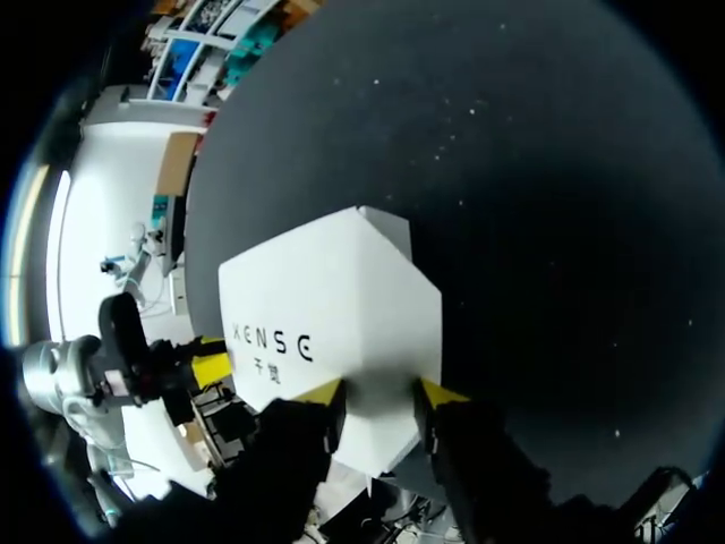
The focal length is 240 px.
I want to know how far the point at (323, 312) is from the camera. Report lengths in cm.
11.9

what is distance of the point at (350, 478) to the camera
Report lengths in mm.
1391

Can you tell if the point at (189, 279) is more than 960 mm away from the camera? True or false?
False.

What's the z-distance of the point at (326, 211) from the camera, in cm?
16.6

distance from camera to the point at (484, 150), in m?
0.100

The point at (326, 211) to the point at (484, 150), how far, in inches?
4.6

